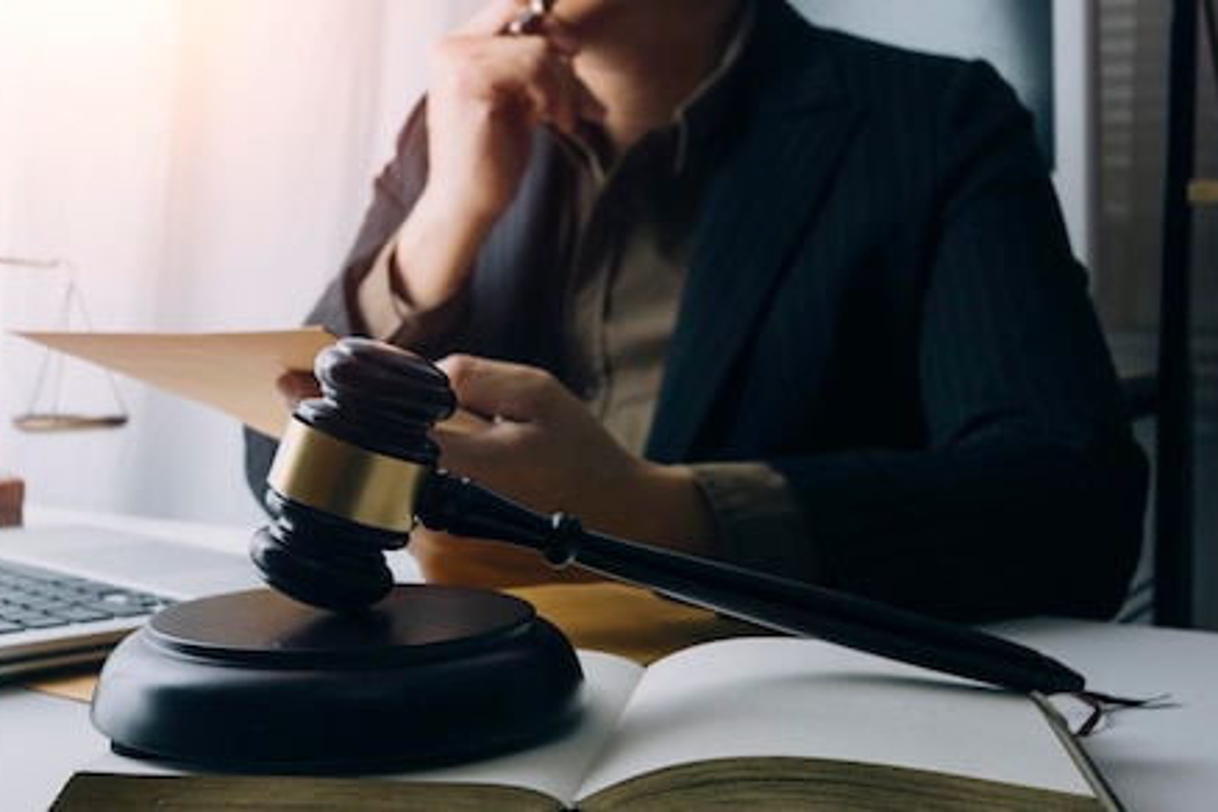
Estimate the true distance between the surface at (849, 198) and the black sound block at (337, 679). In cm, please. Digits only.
52.1
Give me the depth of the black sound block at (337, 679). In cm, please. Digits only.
60.5
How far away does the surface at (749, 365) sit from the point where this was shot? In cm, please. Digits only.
106.2
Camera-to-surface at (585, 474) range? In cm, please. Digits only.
79.6
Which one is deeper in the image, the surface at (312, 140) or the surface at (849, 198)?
surface at (312, 140)
